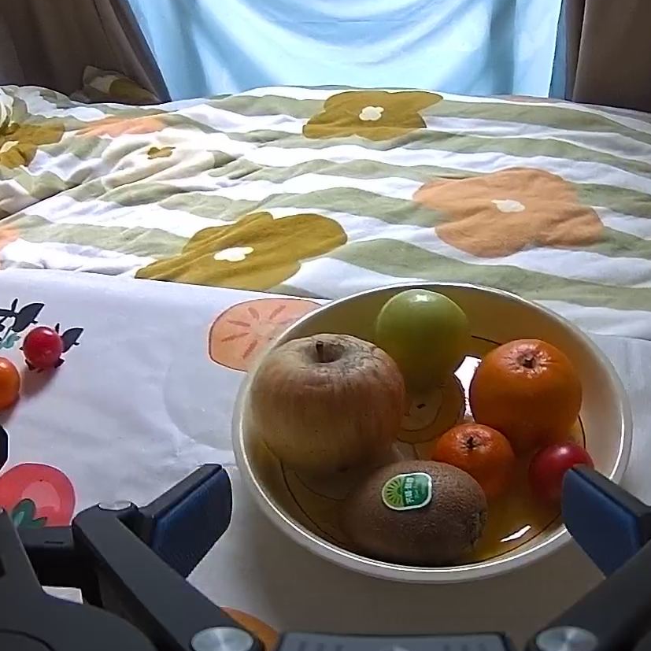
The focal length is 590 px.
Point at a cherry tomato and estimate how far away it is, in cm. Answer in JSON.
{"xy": [548, 466], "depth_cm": 25.6}
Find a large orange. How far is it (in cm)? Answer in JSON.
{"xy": [526, 387], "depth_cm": 27.2}
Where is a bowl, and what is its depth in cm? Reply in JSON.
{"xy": [522, 530], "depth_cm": 25.3}
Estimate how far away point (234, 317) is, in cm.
39.9
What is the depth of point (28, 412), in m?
0.334
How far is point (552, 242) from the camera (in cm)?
78.7
